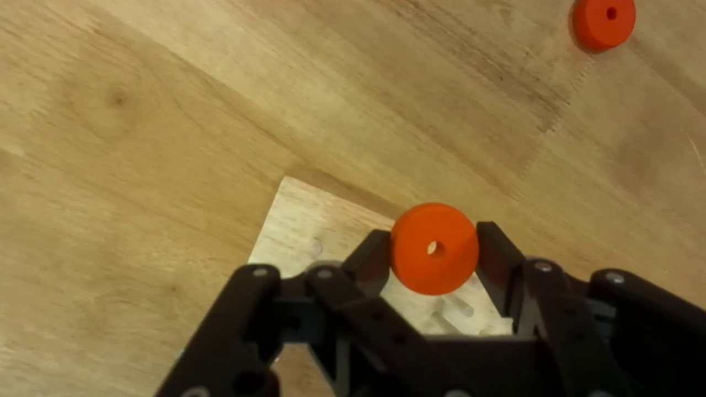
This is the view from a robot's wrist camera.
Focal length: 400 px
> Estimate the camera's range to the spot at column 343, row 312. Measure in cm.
10.0
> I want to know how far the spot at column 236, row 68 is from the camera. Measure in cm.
19.7
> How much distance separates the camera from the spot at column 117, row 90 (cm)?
18.5
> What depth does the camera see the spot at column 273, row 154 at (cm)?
20.5
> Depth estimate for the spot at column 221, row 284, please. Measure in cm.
20.5
